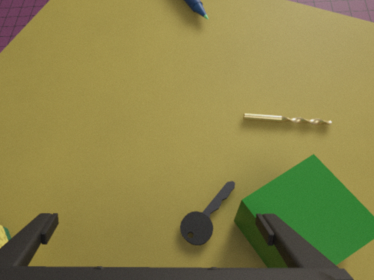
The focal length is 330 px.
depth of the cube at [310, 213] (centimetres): 16.4
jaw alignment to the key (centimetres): right 3.1; down 3.0
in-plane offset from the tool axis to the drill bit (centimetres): right 9.2; up 2.8
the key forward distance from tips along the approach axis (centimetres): 5.7
